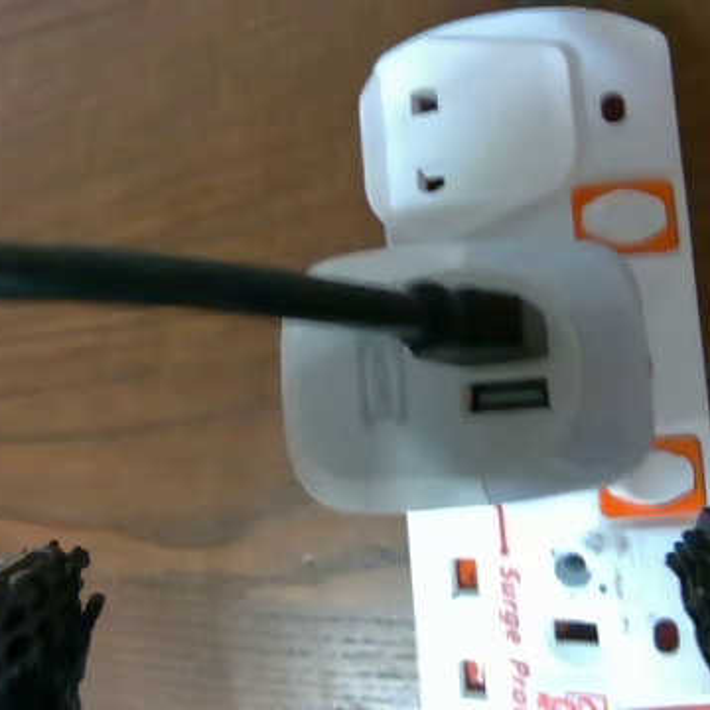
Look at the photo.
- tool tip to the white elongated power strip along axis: 2.5 cm
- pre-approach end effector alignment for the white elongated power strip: Right 4.1 cm / down 3.6 cm
